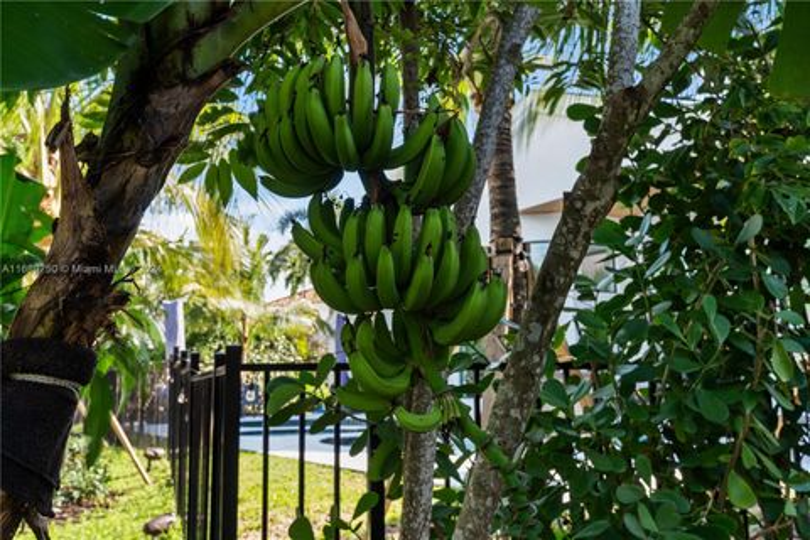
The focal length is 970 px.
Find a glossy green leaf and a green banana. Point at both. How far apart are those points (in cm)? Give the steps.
Glossy green leaf: pixel (97, 414), depth: about 206.1 cm
Green banana: pixel (302, 113), depth: about 164.3 cm
Difference in the image plane: about 74.4 cm
Depth difference = 206.1 - 164.3 = 41.8 cm
Distance = sqrt(difference in the image plane^2 + depth difference^2) = sqrt(74.4^2 + 41.8^2) = 85.3 cm
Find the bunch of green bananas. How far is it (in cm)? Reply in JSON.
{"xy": [383, 238], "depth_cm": 157.5}
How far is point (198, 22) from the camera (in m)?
1.508
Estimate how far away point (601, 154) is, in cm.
187.1
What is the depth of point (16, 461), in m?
1.472
